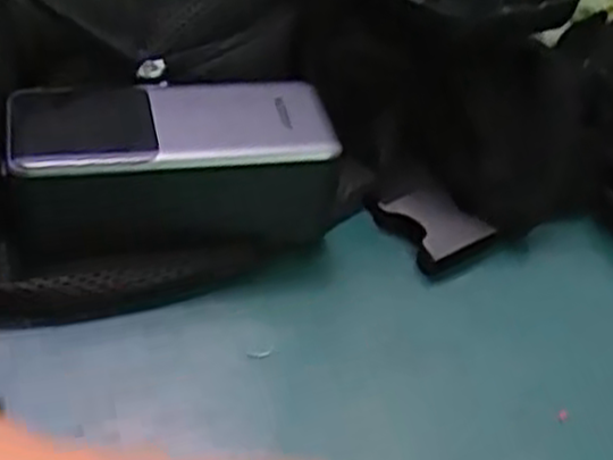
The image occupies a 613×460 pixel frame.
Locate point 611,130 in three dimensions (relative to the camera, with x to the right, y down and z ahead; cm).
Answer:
(13.5, -4.5, 40.1)

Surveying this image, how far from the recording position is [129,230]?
0.35m

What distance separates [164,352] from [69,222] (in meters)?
0.06

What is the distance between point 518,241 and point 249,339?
13.2cm

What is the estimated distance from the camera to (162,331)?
0.34 metres

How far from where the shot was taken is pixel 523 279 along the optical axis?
0.38 m

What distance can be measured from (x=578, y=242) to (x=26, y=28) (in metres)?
0.26

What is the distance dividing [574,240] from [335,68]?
0.13 meters

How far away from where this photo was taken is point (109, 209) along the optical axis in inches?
13.20

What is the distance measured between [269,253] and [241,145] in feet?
0.17

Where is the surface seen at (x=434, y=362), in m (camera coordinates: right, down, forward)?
(0.050, 0.053, 0.354)

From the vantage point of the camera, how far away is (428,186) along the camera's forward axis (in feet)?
1.28

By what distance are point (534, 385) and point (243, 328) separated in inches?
4.56

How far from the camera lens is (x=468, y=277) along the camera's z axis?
37.9 cm

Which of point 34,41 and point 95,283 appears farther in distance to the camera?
point 34,41

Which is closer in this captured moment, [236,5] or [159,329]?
[159,329]

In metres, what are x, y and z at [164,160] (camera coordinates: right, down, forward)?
(-0.054, -0.026, 0.330)

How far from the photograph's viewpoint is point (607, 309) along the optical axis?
14.92 inches

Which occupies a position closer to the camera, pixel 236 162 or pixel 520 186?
pixel 236 162

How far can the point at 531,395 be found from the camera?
34.8cm

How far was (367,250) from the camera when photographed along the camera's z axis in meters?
0.39
